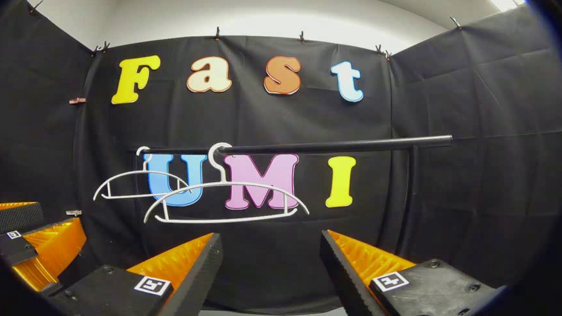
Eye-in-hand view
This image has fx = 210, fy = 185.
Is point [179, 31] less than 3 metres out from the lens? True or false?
True.
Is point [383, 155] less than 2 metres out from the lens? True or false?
True.
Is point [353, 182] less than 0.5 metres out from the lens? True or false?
False.
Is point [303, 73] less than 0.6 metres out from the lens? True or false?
False.
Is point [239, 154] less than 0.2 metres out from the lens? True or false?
False.
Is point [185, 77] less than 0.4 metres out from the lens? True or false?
False.
